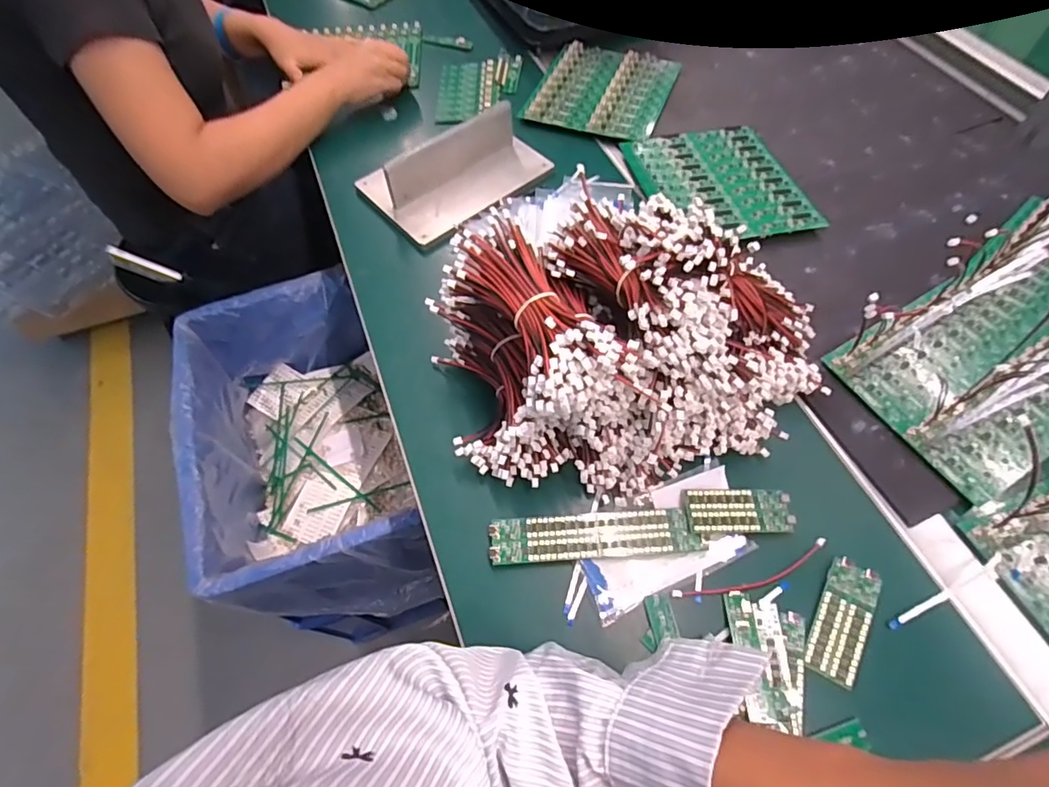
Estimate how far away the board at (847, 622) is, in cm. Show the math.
Edges: (859, 566), (825, 678)
True size ≈ 8.5 cm
Apparent size = √((859 − 825)² + (678 − 566)²) = 117 px
Focal length ≈ 520 px
Depth = focal length × true size ÷ apparent size = 520 × 8.5 ÷ 117 = 37.8 cm
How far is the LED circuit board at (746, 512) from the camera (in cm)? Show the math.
Edges: (685, 513), (793, 514)
True size ≈ 8.7 cm
Apparent size = √((793 − 685)² + (514 − 513)²) = 108 px
Depth = focal length × true size ÷ apparent size = 520 × 8.7 ÷ 108 = 41.9 cm
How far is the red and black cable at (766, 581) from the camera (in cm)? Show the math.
Edges: (673, 597), (826, 542)
True size ≈ 12.7 cm
Apparent size = √((826 − 673)² + (597 − 542)²) = 163 px
Depth = focal length × true size ÷ apparent size = 520 × 12.7 ÷ 163 = 40.5 cm
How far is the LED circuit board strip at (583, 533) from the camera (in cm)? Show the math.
Edges: (488, 550), (700, 536)
True size ≈ 17.0 cm
Apparent size = √((700 − 488)² + (550 − 536)²) = 212 px
Depth = focal length × true size ÷ apparent size = 520 × 17.0 ÷ 212 = 41.7 cm
